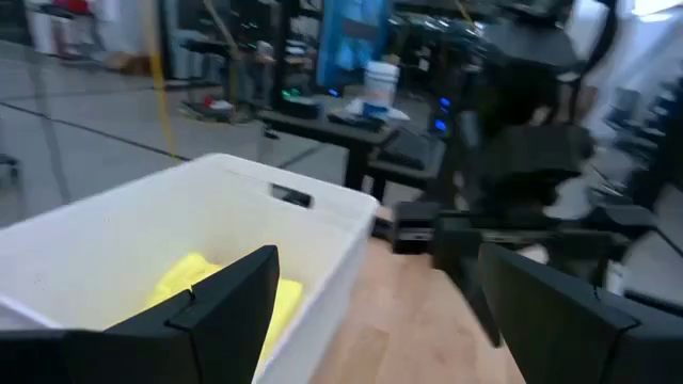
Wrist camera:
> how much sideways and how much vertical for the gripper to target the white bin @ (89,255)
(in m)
left: 0.315, down: 0.150
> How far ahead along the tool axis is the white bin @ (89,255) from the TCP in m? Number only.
0.260
